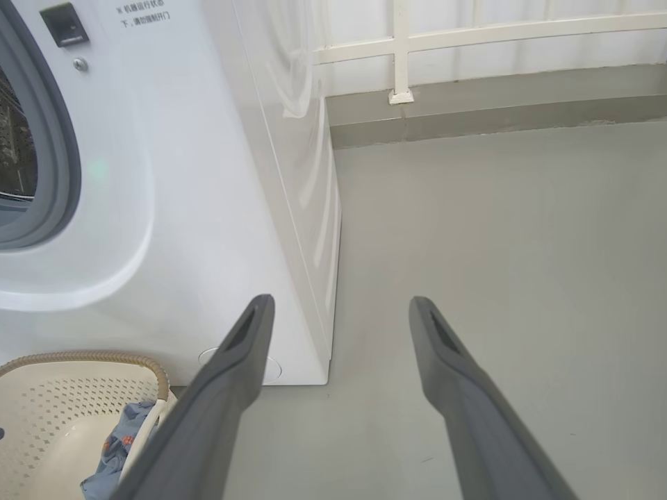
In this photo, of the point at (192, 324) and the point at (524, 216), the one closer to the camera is the point at (192, 324).
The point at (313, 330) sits 40.1 cm from the camera.
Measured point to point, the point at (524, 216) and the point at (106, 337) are 72.9 cm apart.
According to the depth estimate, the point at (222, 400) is 6.7 cm from the camera.
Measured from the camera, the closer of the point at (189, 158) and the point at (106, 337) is the point at (189, 158).
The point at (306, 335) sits 38.4 cm from the camera.
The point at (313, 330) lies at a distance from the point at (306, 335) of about 1.9 cm.
